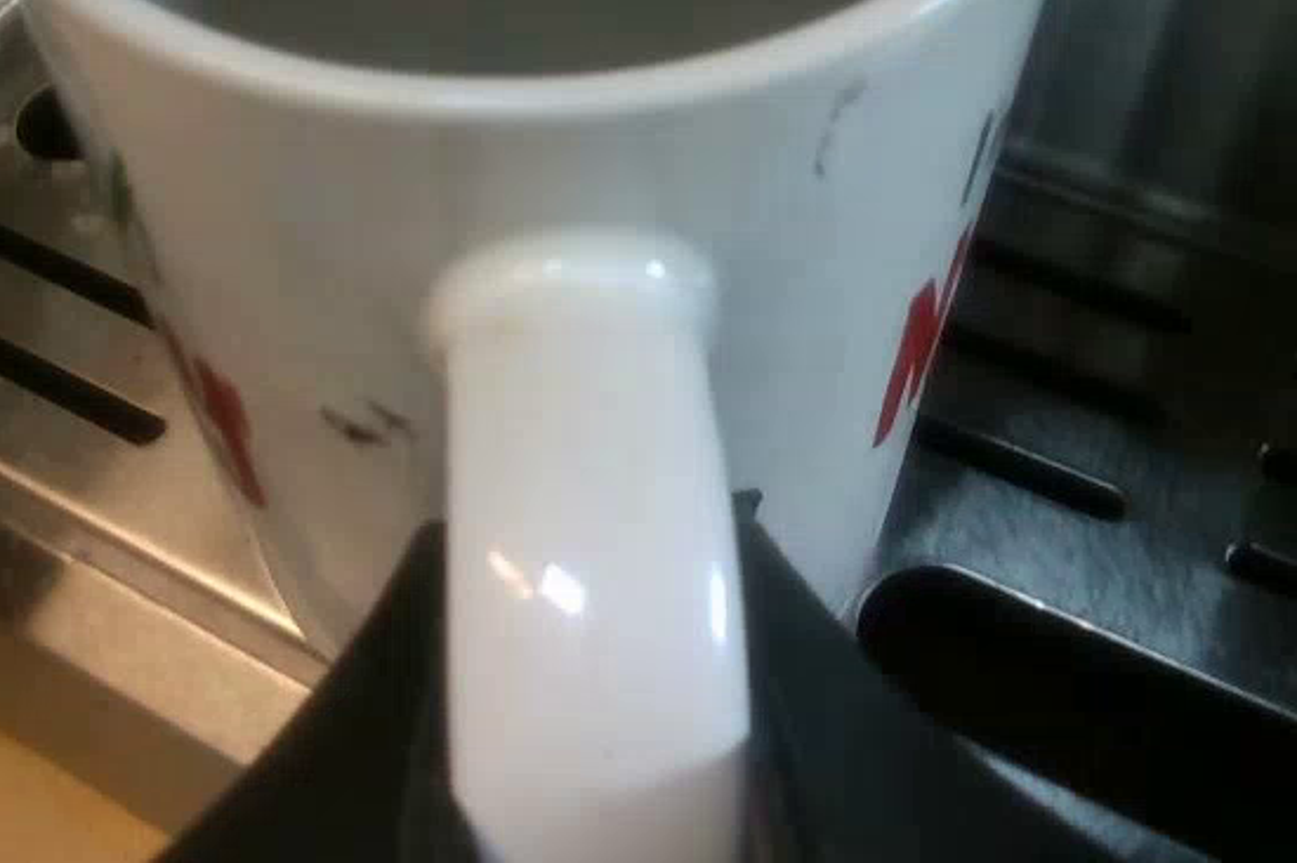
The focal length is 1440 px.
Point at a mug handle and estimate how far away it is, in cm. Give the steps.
Pixel: (588, 510)
Edges: (443, 553), (736, 544)
Span in pixels = sqrt((736 - 443)^2 + (553 - 544)^2) = 293 px
Physical span ≈ 1.7 cm
Depth = focal length * physical span / span in pixels = 1440 * 1.7 / 293 = 8.4 cm
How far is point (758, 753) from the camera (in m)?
0.08
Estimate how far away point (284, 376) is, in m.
0.11
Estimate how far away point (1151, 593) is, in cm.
16.9
